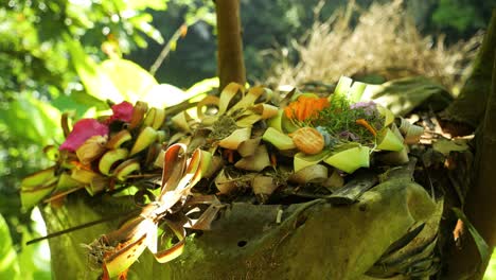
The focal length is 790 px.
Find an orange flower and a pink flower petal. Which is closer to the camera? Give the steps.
Orange flower: pixel (305, 107), depth ≈ 76.3 cm
Pink flower petal: pixel (83, 134), depth ≈ 86.2 cm
Comparison: 76.3 < 86.2
Closer to the camera: orange flower
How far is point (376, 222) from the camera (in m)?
0.628
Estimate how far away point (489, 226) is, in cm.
77.7
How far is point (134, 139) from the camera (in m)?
0.849
